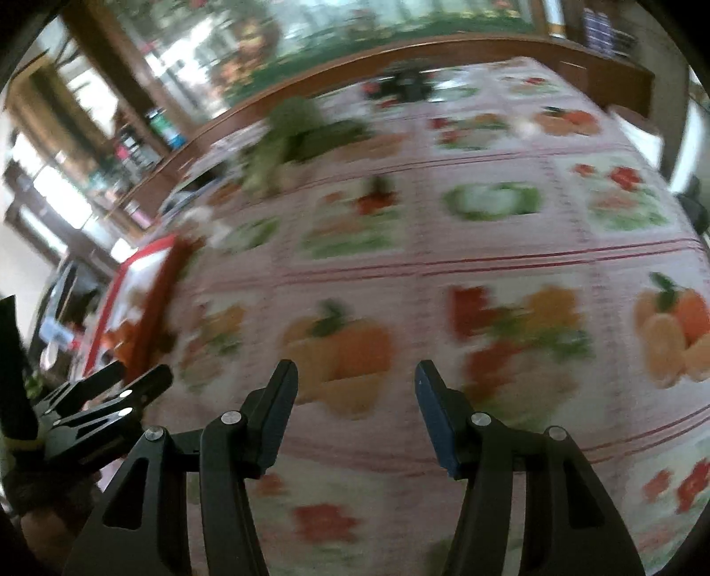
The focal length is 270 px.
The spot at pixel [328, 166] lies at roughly 11 inches from the camera.
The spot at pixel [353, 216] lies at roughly 9 inches from the camera.
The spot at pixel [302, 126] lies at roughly 13 inches from the camera.
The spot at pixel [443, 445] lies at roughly 3 inches from the camera.
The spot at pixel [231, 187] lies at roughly 15 inches from the camera.
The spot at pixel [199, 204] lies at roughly 15 inches from the camera.
